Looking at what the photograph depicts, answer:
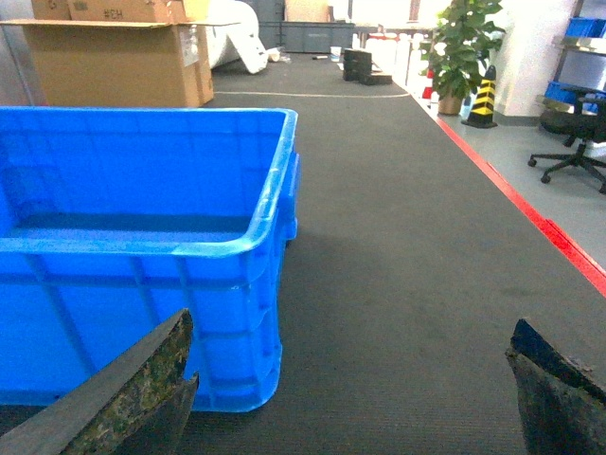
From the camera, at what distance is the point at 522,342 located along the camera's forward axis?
9.3 cm

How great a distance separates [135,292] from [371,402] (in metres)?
0.212

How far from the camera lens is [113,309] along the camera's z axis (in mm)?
254

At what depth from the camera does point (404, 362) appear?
0.359 meters

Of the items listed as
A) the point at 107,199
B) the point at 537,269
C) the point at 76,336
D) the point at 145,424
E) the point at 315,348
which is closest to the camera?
the point at 145,424

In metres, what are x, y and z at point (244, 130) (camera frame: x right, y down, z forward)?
(-0.087, -0.138, 0.498)

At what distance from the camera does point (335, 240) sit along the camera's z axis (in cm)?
54.5

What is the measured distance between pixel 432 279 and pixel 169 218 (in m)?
0.379

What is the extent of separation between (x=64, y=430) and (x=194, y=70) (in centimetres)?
127.2

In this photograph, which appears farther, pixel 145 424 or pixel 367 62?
pixel 367 62

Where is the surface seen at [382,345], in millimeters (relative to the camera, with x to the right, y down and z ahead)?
(71, 110, 376)

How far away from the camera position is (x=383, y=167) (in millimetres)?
806

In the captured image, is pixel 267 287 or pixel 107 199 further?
pixel 107 199

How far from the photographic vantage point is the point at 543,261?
50.8cm

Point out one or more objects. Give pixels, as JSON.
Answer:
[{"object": "potted plant", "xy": [464, 48]}, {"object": "office chair", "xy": [573, 156]}, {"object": "striped cone", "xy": [485, 95]}]

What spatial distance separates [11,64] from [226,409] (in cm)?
136.3

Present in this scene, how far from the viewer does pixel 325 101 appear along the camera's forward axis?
1.349m

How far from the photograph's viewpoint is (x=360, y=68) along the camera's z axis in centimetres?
173.6
